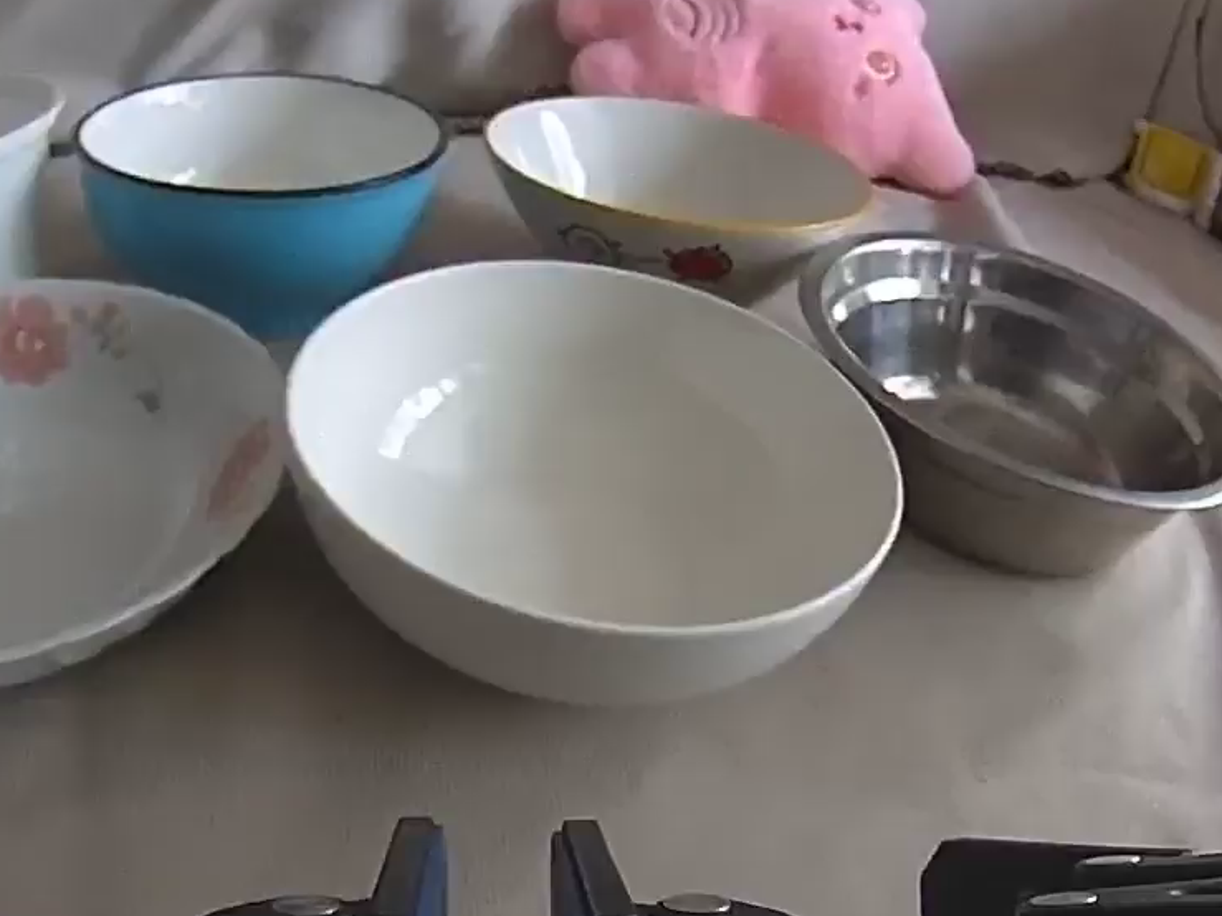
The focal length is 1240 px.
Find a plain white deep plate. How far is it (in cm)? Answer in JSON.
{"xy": [589, 485], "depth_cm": 36.3}
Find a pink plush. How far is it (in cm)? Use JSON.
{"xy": [801, 52], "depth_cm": 64.0}
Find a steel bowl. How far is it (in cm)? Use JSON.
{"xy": [1059, 425], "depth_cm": 44.5}
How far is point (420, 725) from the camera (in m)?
0.31
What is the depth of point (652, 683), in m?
0.28
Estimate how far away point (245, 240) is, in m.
0.40
